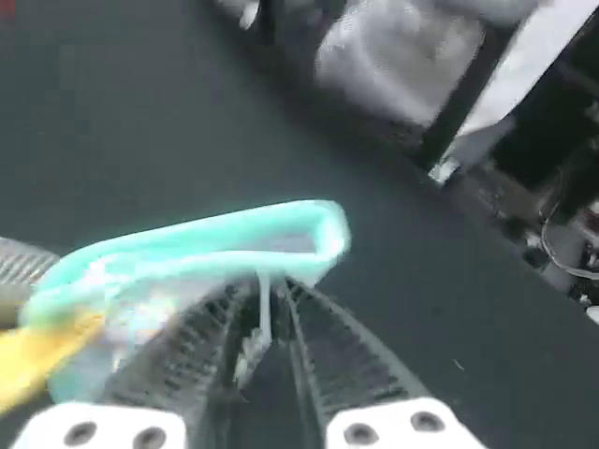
Question: Depth of the surface at [469, 271] from the viewer (mm)?
Answer: Around 456 mm.

Question: Depth of the surface at [420, 390] from the viewer (mm)?
Answer: Around 87 mm.

Question: Depth of the surface at [97, 187] from the viewer (mm)?
Answer: Around 419 mm.

Question: Depth of the surface at [227, 241] from the viewer (mm)?
Answer: Around 150 mm.

Question: Depth of the surface at [63, 318] from the viewer (mm)?
Answer: Around 155 mm.

Question: Depth of the surface at [279, 175] from the viewer (mm)?
Answer: Around 477 mm.

Question: Find the depth of the surface at [327, 433]. Use mm.
Answer: Around 76 mm.

Question: Please give distance of the surface at [469, 271] from the surface at [279, 175]. Use mm.
Answer: Around 231 mm.

